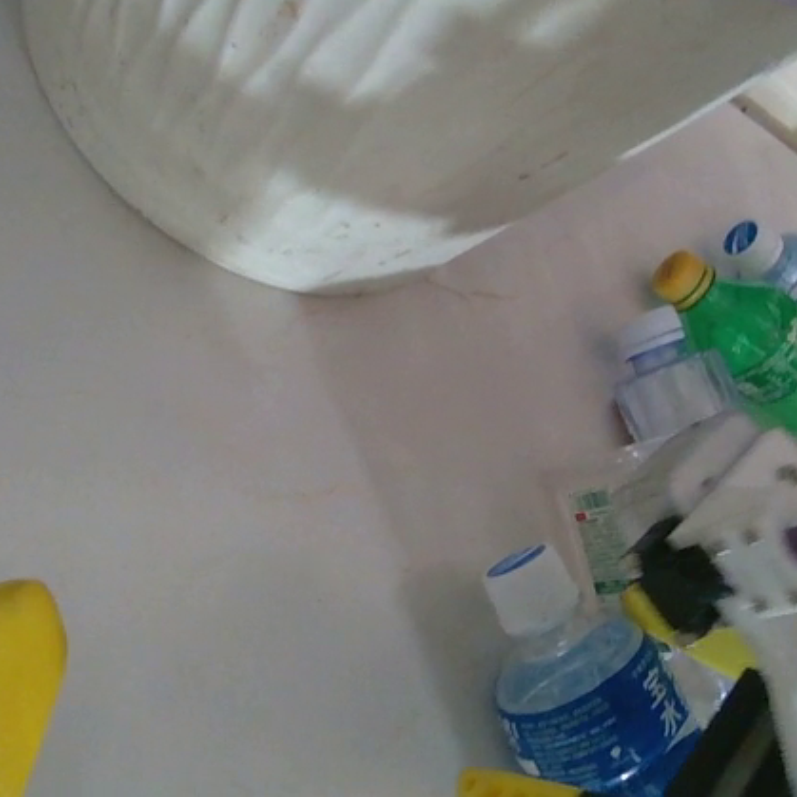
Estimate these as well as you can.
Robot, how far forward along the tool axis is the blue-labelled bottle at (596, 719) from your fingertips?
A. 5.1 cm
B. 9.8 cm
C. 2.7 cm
B
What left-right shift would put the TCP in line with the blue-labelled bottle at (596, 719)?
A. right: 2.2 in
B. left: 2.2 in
A
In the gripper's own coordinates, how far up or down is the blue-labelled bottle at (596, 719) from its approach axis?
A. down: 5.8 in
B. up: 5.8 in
A
